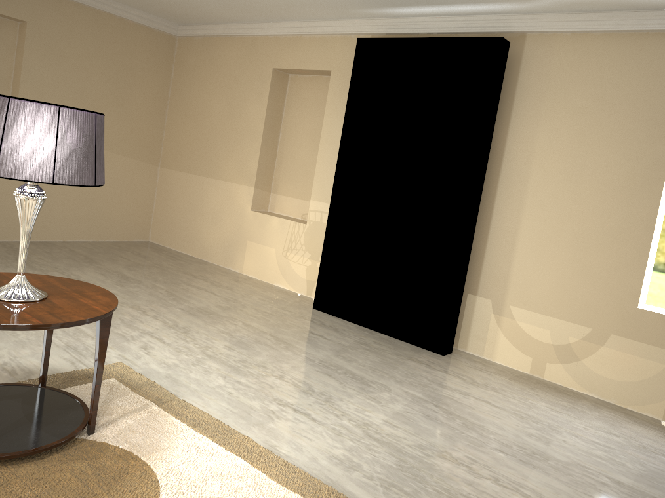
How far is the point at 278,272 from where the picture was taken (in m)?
5.25

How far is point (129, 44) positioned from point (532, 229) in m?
4.29

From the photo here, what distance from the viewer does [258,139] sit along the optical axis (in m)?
5.40

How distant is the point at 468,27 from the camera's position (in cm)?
406

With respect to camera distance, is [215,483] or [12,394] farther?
[12,394]

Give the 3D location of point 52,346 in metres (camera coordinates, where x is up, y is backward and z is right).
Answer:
(-0.50, -3.00, -1.43)

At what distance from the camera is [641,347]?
11.4ft

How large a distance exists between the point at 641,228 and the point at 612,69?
1.00 metres

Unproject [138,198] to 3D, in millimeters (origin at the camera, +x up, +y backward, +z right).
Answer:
(544, -6192, -2080)

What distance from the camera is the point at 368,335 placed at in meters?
4.16

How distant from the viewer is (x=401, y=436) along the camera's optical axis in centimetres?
264

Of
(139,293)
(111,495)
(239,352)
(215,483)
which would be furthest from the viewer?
(139,293)

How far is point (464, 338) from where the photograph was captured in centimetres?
416

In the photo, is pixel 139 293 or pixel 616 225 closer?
pixel 616 225

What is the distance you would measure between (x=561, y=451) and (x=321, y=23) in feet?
12.3

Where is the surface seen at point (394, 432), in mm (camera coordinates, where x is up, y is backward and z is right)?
(-829, -2681, 281)

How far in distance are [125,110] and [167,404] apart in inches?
163

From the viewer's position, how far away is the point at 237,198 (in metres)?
5.57

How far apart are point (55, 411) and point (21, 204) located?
80cm

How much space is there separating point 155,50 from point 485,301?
13.9 feet

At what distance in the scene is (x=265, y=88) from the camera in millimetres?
5336

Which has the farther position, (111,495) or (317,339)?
(317,339)

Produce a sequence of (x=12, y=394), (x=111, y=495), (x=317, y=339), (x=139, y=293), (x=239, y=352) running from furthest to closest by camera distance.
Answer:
(x=139, y=293) → (x=317, y=339) → (x=239, y=352) → (x=12, y=394) → (x=111, y=495)
